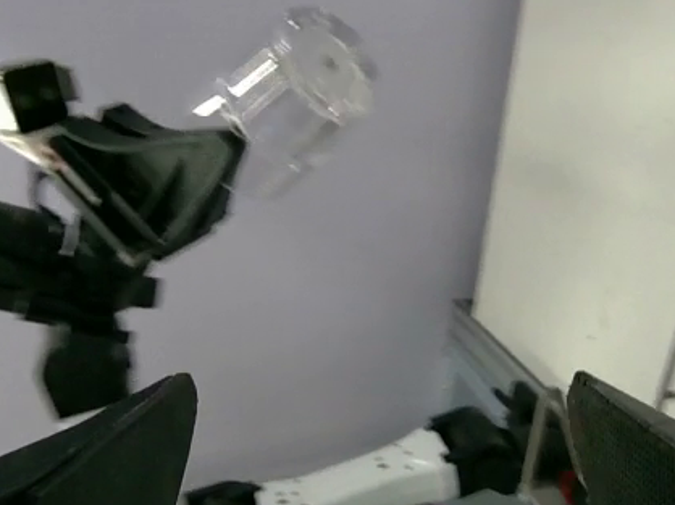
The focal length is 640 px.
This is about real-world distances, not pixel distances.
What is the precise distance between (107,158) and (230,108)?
3.45 inches

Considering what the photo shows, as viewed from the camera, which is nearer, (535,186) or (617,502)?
(617,502)

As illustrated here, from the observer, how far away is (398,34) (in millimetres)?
783

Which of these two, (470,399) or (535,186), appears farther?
(470,399)

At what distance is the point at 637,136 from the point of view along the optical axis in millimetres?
585

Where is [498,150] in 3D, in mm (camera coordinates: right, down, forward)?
(223, -141, 874)

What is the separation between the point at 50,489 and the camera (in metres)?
0.087

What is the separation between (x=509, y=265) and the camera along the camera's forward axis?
0.816 metres

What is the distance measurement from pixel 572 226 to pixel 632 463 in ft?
2.143

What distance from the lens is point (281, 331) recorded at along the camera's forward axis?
2.913ft

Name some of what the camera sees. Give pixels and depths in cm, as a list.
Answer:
- tumbler (294,84): 35.3 cm

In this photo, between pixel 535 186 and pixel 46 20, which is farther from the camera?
pixel 535 186

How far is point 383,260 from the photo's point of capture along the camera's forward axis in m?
0.892

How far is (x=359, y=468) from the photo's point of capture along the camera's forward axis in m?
0.622

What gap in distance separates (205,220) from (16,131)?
122 mm

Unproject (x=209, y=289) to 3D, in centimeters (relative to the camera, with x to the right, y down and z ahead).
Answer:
(-16.5, 4.9, 83.7)

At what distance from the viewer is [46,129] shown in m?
0.405

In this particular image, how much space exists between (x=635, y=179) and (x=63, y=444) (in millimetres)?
595
